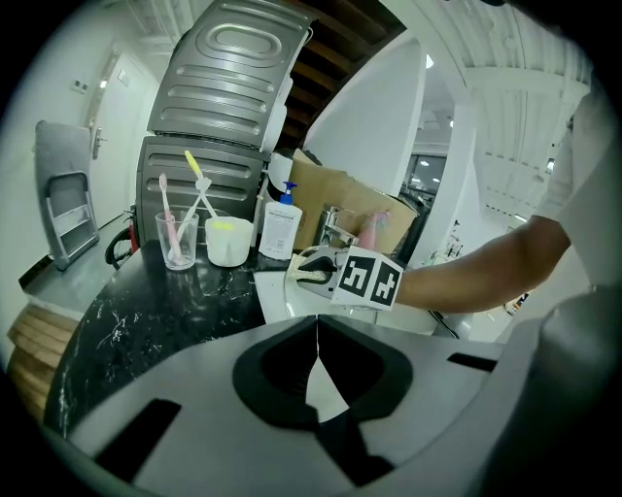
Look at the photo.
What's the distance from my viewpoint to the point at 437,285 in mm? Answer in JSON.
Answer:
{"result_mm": 184}
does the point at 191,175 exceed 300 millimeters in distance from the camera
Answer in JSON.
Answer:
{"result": true}
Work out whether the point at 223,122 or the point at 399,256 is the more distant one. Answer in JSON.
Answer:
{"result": "point at 399,256"}
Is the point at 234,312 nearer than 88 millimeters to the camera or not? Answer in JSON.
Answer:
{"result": false}
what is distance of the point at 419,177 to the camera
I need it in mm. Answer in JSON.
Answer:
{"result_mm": 4412}
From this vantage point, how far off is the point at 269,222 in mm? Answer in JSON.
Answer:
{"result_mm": 357}
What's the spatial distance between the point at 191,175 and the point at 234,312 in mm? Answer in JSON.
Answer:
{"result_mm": 562}
